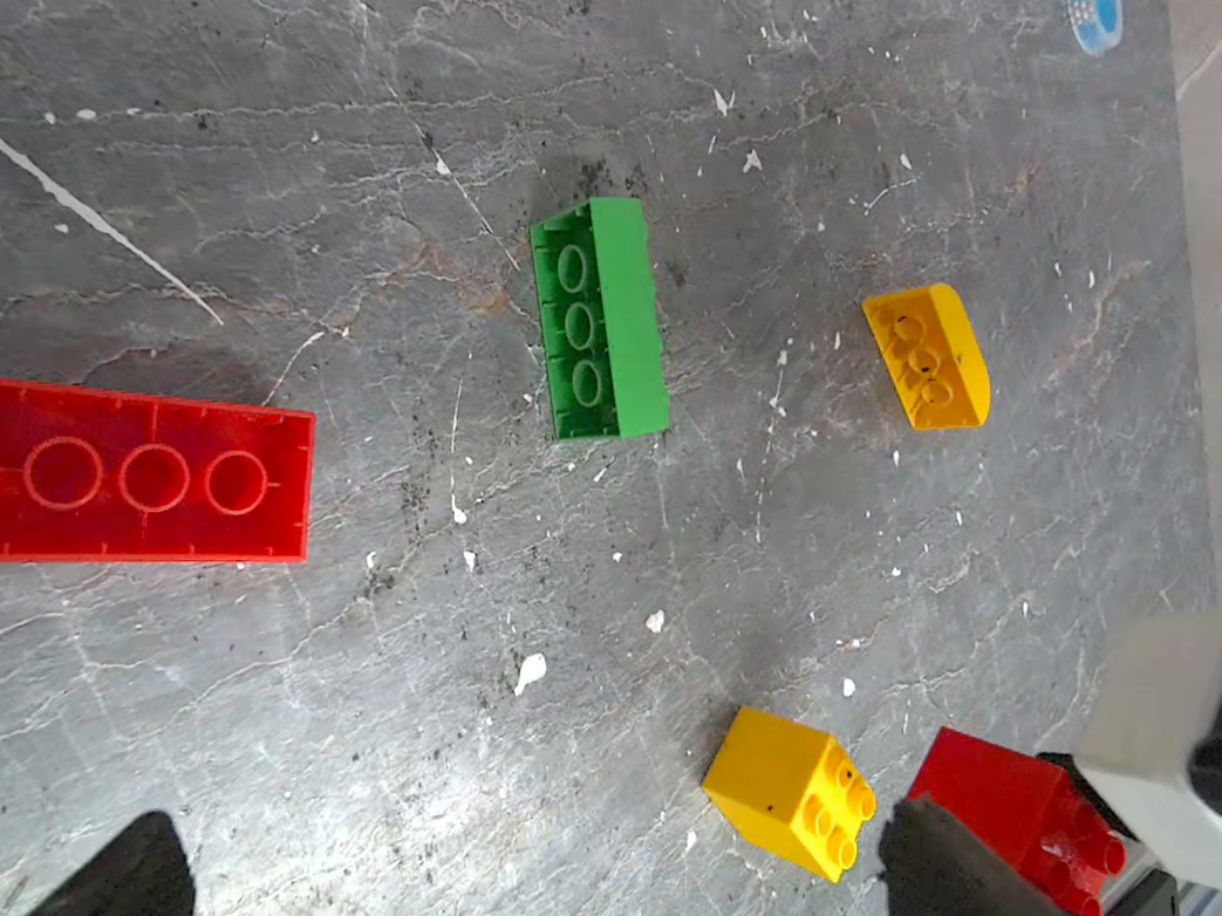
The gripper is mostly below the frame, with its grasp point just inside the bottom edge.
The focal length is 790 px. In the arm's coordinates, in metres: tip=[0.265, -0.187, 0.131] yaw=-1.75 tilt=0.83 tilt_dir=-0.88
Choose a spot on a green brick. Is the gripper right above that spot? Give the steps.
Green brick: at (594, 268)
Going straight down, the gripper lands at: (262, 699)
Offset right in the image ~ 0.080 m
Offset up in the image ~ 0.107 m
Image right, in the arm's axes = (cos(yaw), sin(yaw)) = (cos(-1.75), sin(-1.75)) = (-0.178, -0.984)
Image up, in the arm's axes = (-sin(yaw), cos(yaw)) = (0.984, -0.178)
Move = offset right * image right + offset up * image up = 0.080 * (-0.178, -0.984) + 0.107 * (0.984, -0.178) = (0.091, -0.098) m
Goal = tip + move = (0.265, -0.187) + (0.091, -0.098) = (0.356, -0.285) m
Distance to move = sqrt(0.091**2 + (-0.098)**2) = 0.134 m
Lined up (within 0.02 m)? 0.134 >= 0.02, so no
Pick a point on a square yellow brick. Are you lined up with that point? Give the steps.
Square yellow brick: at (922, 327)
Going straight down, the gripper lands at: (262, 699)
Offset right in the image ~ 0.259 m
Offset up in the image ~ 0.116 m
Image right, in the arm's axes = (cos(yaw), sin(yaw)) = (cos(-1.75), sin(-1.75)) = (-0.178, -0.984)
Image up, in the arm's axes = (-sin(yaw), cos(yaw)) = (0.984, -0.178)
Move = offset right * image right + offset up * image up = 0.259 * (-0.178, -0.984) + 0.116 * (0.984, -0.178) = (0.068, -0.276) m
Goal = tip + move = (0.265, -0.187) + (0.068, -0.276) = (0.333, -0.463) m
Distance to move = sqrt(0.068**2 + (-0.276)**2) = 0.284 m
Lined up (within 0.02 m)? 0.284 >= 0.02, so no
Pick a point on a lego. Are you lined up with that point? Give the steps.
Lego: at (94, 473)
Going straight down, the gripper lands at: (262, 699)
Offset right in the image ~ -0.040 m
Offset up in the image ~ 0.049 m
Image right, in the arm's axes = (cos(yaw), sin(yaw)) = (cos(-1.75), sin(-1.75)) = (-0.178, -0.984)
Image up, in the arm's axes = (-sin(yaw), cos(yaw)) = (0.984, -0.178)
Move = offset right * image right + offset up * image up = -0.040 * (-0.178, -0.984) + 0.049 * (0.984, -0.178) = (0.055, 0.031) m
Goal = tip + move = (0.265, -0.187) + (0.055, 0.031) = (0.320, -0.156) m
Distance to move = sqrt(0.055**2 + 0.031**2) = 0.063 m
Lined up (within 0.02 m)? 0.063 >= 0.02, so no
